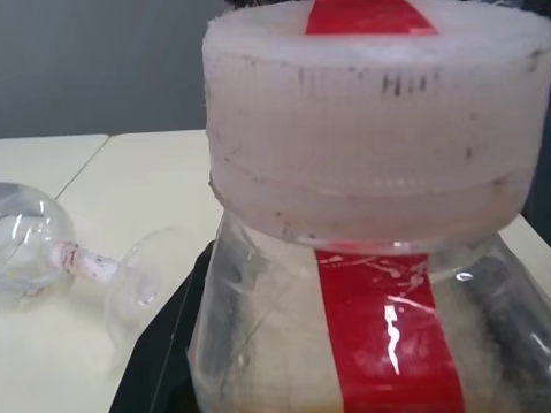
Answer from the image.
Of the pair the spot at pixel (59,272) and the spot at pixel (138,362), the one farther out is the spot at pixel (59,272).
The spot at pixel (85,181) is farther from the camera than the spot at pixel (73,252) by 19.2 cm.
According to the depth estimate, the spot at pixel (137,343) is 7.0 cm from the camera.
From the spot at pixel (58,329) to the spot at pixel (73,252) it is 4.7 cm.
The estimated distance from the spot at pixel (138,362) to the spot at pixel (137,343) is 0.4 cm.
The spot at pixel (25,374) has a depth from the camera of 24.7 cm.
